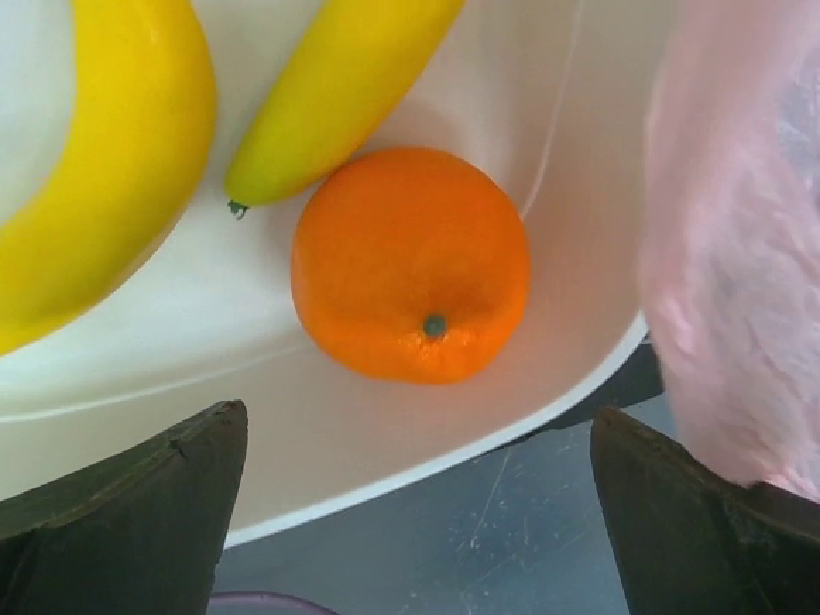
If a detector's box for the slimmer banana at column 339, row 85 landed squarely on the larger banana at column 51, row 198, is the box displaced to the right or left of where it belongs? left
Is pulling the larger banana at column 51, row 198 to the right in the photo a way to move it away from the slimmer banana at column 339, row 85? no
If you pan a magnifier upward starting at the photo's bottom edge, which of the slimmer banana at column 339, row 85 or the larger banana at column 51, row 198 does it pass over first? the larger banana
